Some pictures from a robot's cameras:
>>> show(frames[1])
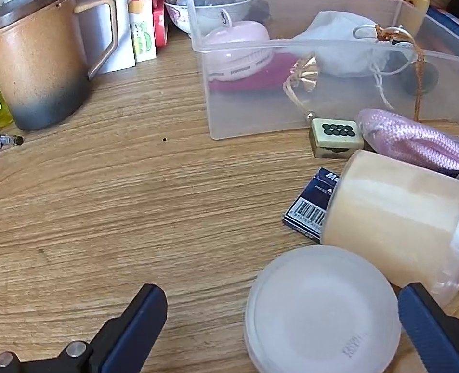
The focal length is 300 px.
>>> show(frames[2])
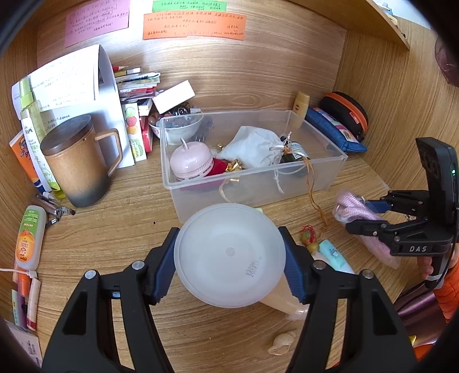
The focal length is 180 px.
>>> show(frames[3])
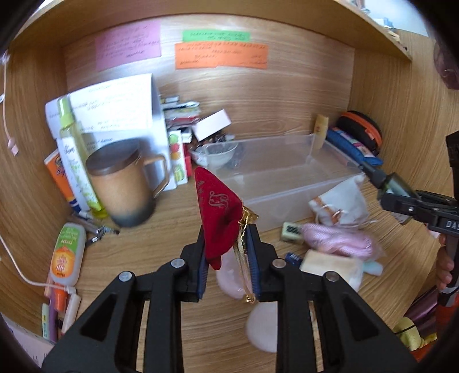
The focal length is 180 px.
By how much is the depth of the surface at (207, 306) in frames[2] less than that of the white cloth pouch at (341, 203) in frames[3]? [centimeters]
7.4

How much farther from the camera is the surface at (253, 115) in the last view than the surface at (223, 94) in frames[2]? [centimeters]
5.3

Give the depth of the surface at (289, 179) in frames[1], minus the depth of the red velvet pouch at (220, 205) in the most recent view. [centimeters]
6.5

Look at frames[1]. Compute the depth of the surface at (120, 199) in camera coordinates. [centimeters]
16.9

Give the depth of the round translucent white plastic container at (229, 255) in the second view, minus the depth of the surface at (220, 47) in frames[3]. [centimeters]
-19.1

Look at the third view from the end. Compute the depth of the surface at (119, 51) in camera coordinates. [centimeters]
25.9

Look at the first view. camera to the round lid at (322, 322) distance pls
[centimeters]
9.4

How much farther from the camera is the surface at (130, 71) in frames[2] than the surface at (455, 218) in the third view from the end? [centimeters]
12.9

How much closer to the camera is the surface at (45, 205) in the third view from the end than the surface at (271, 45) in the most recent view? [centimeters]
13.5

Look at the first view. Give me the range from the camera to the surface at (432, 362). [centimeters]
6.0

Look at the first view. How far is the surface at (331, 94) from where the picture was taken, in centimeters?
18.3

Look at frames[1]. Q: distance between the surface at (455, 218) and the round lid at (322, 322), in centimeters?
6.3

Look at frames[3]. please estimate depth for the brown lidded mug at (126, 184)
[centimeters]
18.3

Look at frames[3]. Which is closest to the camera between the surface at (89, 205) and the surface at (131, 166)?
surface at (131, 166)

